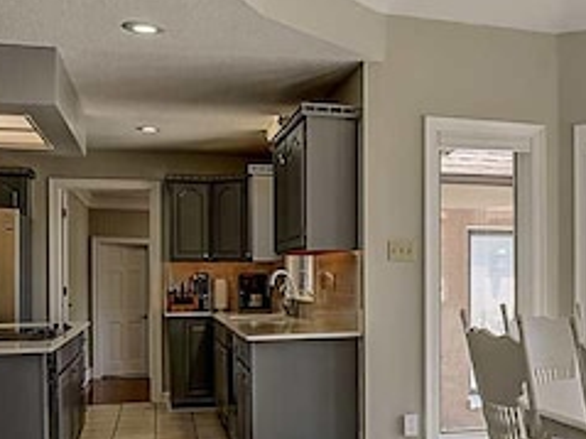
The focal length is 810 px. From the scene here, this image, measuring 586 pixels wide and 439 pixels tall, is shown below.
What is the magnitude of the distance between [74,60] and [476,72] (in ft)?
7.57

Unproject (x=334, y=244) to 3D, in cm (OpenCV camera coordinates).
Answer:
(27, 15, 492)

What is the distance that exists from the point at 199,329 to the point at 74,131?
285cm

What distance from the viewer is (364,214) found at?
4.72 meters

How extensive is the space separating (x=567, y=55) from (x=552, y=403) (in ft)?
9.03

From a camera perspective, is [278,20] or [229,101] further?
[229,101]

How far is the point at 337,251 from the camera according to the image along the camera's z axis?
5.18 m

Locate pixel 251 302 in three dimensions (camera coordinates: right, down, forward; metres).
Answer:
(-0.38, 0.84, 8.25)

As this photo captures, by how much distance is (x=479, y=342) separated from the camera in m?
2.95

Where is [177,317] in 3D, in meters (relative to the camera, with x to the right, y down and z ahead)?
(-1.05, 0.95, 8.00)

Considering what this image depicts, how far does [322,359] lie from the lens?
4.81 meters

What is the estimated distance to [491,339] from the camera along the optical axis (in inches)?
114

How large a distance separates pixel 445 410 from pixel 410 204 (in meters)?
1.28

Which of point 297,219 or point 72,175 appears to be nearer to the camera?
point 297,219

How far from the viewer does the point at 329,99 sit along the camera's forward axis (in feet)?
18.2

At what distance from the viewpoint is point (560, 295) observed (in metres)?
4.83

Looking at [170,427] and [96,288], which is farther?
[96,288]

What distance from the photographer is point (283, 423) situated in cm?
472

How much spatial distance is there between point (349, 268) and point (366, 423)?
1058 mm

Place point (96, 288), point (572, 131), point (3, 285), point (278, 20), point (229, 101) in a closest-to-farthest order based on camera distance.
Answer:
point (278, 20), point (572, 131), point (229, 101), point (3, 285), point (96, 288)

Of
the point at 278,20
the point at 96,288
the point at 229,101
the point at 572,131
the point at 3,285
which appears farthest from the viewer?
the point at 96,288

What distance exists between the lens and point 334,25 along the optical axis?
4.46m

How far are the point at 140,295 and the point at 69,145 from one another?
5.45 meters
